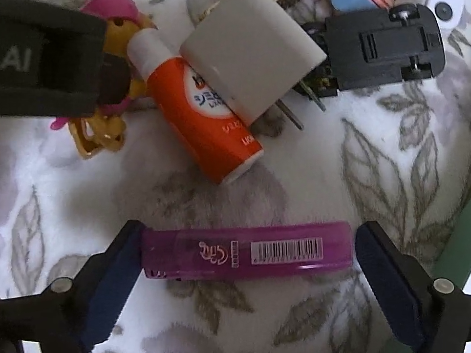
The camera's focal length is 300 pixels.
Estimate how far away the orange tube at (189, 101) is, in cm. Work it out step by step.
Physical span ≈ 2.0 cm
Endpoints: (167, 120), (209, 87)
Apparent span = √((209 - 167)² + (120 - 87)²) = 53 px
Distance from the camera = focal length × physical span / apparent span = 300 × 2.0 / 53 = 11.3 cm
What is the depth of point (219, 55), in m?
0.106
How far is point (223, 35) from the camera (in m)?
0.104
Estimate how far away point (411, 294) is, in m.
0.066
